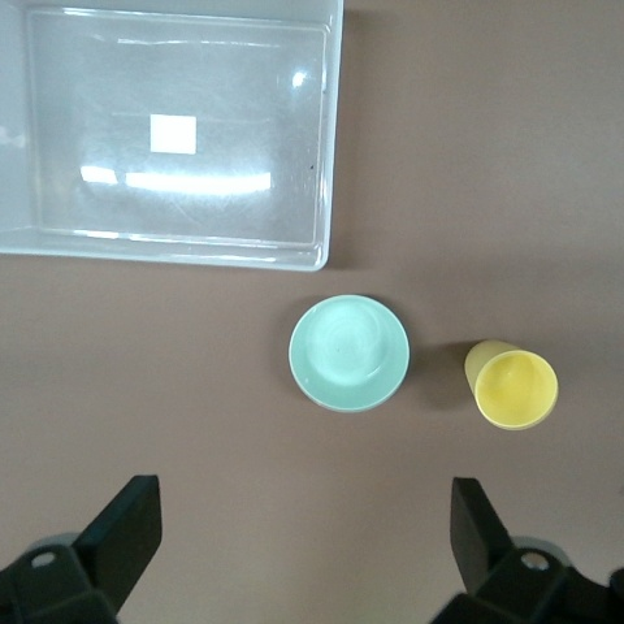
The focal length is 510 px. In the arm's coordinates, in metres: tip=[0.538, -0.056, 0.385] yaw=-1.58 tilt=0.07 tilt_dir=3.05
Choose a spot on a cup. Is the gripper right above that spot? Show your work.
Cup: at (512, 382)
Going straight down, the gripper lands at: (329, 320)
Error right in the image ≈ 0.186 m
Error up in the image ≈ -0.060 m
Image right, in the arm's axes = (cos(yaw), sin(yaw)) = (cos(-1.58), sin(-1.58)) = (-0.009, -1.000)
Image up, in the arm's axes = (-sin(yaw), cos(yaw)) = (1.000, -0.009)
Move = error right × image right + error up × image up = 0.186 × (-0.009, -1.000) + (-0.060) × (1.000, -0.009) = (-0.062, -0.185) m
Target = tip + move = (0.538, -0.056) + (-0.062, -0.185) = (0.476, -0.241) m
Distance to move = √((-0.062)² + (-0.185)²) = 0.195 m
Lined up (within 0.02 m)? 0.195 ≥ 0.02, so no
